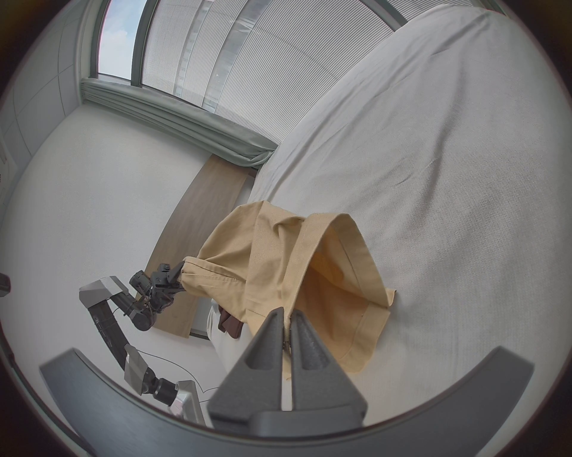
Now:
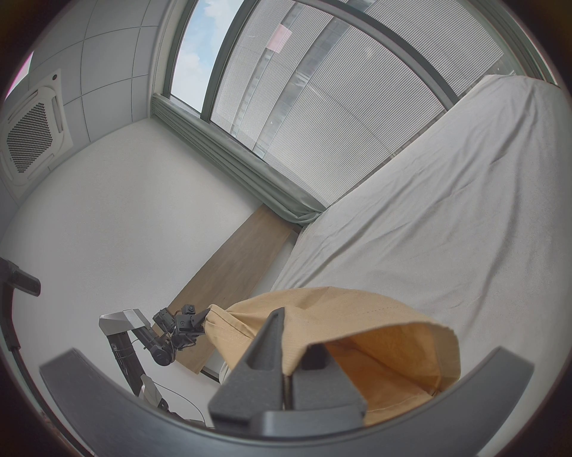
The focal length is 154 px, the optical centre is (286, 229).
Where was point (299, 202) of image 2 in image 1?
[249, 144]
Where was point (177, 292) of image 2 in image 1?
[145, 264]
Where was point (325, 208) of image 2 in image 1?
[277, 145]
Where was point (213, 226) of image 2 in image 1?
[165, 189]
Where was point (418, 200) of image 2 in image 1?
[356, 103]
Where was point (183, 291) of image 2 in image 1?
[150, 261]
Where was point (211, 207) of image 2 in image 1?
[158, 171]
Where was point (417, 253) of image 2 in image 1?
[354, 145]
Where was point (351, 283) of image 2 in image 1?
[294, 198]
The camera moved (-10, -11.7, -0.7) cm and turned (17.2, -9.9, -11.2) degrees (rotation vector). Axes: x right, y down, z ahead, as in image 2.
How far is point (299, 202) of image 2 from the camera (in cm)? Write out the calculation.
Match in image 1: (249, 144)
Lens distortion: too large to triangulate
Depth ≈ 138.5 cm
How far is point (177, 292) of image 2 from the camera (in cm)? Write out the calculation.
Match in image 1: (145, 264)
Lens distortion: too large to triangulate
Depth ≈ 84.3 cm
